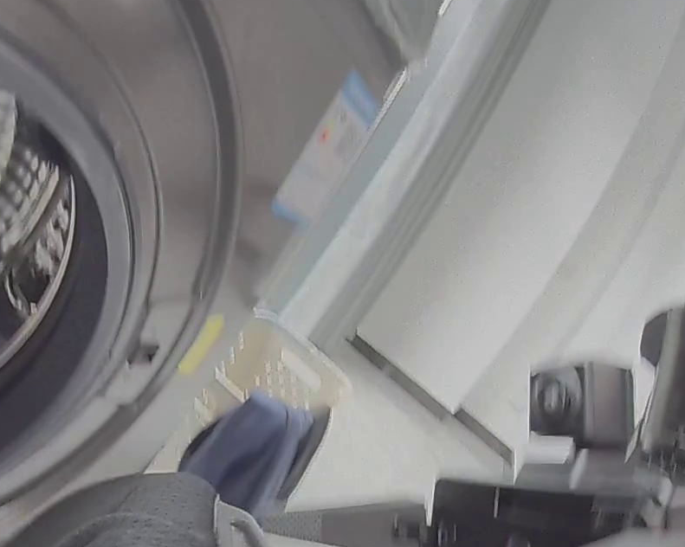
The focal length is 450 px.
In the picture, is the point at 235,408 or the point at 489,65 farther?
the point at 489,65

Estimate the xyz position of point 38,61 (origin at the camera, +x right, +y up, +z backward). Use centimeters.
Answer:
(-11.3, 8.6, -13.8)

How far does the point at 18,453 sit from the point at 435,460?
1.87 m

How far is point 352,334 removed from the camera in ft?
8.21

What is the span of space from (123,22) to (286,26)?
9.6cm

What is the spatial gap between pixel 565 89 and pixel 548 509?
2598mm

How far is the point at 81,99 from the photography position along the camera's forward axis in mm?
163

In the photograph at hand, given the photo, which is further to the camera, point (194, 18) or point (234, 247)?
point (234, 247)

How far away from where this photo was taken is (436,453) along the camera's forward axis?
1933 millimetres

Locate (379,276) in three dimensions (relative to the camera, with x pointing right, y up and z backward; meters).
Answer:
(0.184, -0.015, -2.271)

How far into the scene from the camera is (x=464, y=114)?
6.593 ft

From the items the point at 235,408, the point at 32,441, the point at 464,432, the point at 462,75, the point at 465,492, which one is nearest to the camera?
the point at 465,492

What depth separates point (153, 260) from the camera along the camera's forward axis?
26.5 cm

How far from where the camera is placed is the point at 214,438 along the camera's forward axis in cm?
52.6

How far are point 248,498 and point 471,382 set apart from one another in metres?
1.93

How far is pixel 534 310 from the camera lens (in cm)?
235.8

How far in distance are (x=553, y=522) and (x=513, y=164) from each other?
2419mm

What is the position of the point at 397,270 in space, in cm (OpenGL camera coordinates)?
(29.6, 1.6, -246.1)

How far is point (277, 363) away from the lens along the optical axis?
981 mm

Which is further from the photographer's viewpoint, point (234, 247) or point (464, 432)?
point (464, 432)

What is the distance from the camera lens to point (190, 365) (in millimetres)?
351

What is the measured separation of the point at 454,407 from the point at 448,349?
0.30m

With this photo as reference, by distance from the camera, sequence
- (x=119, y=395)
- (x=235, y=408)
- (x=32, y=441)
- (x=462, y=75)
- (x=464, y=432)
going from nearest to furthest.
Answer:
(x=32, y=441) → (x=119, y=395) → (x=235, y=408) → (x=462, y=75) → (x=464, y=432)
